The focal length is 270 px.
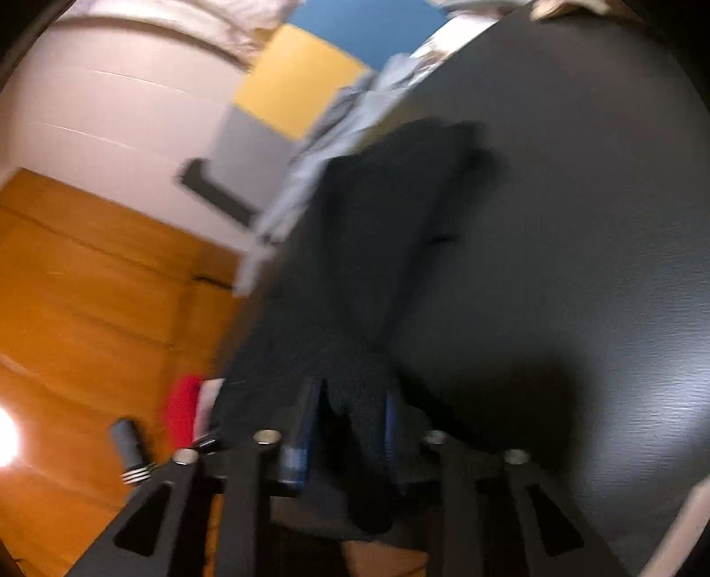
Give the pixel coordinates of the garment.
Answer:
(381,231)

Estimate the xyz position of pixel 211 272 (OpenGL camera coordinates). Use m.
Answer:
(-0.802, 0.104, -1.386)

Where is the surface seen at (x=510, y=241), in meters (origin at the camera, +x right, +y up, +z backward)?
(0.095, 0.030, -0.147)

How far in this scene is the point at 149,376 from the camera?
2.858 feet

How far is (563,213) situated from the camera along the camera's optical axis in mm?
120

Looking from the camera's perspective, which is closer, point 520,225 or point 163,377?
point 520,225

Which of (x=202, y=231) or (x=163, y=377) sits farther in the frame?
(x=202, y=231)

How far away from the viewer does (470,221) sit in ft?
0.585

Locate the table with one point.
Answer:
(577, 231)

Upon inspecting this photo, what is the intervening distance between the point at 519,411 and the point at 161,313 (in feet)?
4.544

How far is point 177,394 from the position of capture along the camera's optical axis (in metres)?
0.569

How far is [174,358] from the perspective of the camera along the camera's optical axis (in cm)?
99.7

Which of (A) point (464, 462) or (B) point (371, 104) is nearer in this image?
(A) point (464, 462)

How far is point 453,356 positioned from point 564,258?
0.087m

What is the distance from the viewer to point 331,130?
757 millimetres

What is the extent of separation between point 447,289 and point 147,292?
1.398 meters

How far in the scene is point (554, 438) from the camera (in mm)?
86

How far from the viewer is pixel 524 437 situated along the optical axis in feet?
0.323

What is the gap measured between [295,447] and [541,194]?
18.5 centimetres
